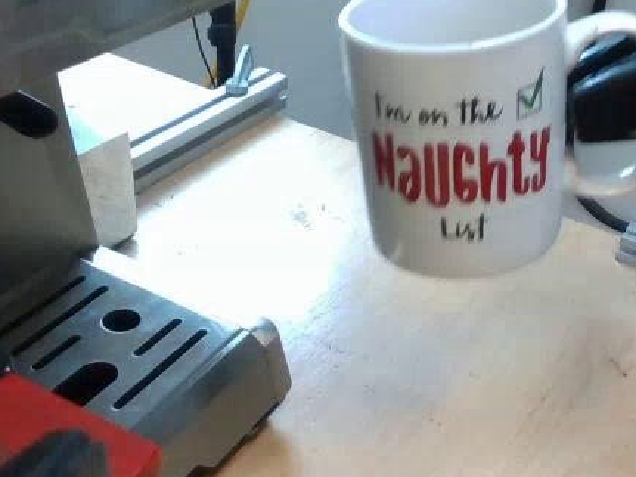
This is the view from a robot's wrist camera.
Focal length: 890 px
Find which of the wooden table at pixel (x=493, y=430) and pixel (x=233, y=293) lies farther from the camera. I'd go with pixel (x=233, y=293).
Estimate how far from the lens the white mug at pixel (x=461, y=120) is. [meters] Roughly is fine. Close to 0.30m.
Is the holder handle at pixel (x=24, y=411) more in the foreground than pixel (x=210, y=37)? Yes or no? yes
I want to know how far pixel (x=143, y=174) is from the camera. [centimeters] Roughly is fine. 68cm from the camera.
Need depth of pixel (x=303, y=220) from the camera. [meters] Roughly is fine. Roughly 0.66m from the viewpoint.
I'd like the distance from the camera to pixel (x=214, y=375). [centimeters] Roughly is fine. The camera is 44cm from pixel (x=214, y=375).
